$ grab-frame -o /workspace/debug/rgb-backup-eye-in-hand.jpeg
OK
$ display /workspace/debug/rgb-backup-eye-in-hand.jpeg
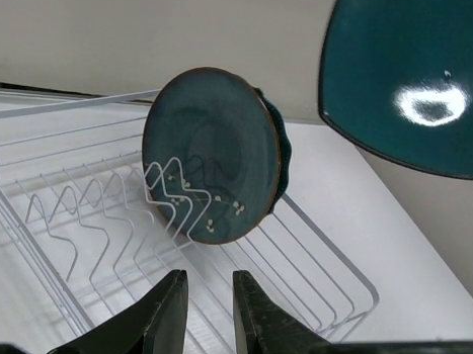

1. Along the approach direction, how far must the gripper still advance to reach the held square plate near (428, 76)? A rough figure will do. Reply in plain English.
Looks like 21 cm.
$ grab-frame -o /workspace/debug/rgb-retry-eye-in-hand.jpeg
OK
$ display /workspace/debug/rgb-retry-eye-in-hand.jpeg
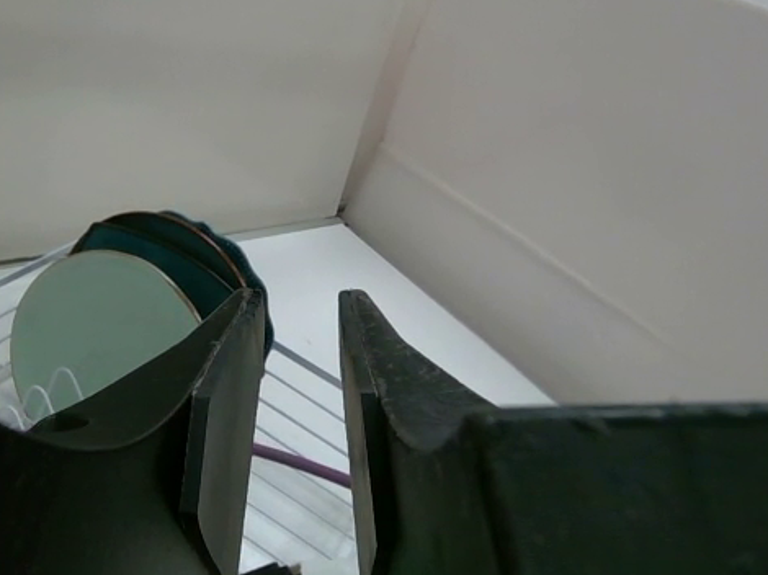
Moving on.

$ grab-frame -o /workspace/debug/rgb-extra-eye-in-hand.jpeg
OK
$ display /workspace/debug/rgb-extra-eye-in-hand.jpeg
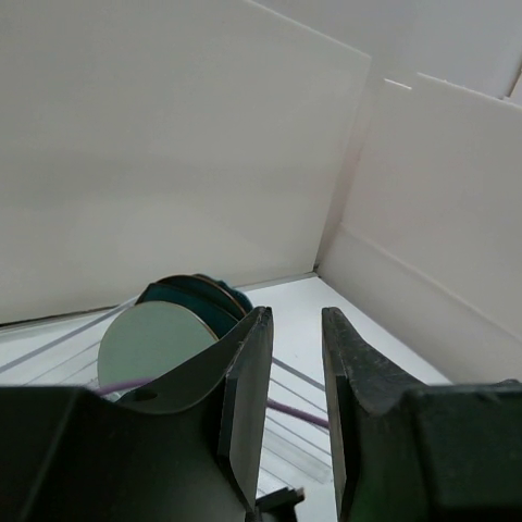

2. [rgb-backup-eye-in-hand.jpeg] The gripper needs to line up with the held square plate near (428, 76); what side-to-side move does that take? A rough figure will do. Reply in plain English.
I'd say 17 cm to the right.
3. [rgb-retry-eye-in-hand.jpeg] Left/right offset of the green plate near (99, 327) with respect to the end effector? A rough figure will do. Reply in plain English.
18 cm to the left, roughly.
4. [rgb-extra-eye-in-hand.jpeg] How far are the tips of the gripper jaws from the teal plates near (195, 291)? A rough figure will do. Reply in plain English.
42 cm in a straight line.
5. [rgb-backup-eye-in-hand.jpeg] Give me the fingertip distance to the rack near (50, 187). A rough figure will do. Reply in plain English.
About 43 cm from the rack near (50, 187).
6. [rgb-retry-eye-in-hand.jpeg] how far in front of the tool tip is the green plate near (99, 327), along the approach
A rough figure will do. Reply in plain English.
19 cm forward.
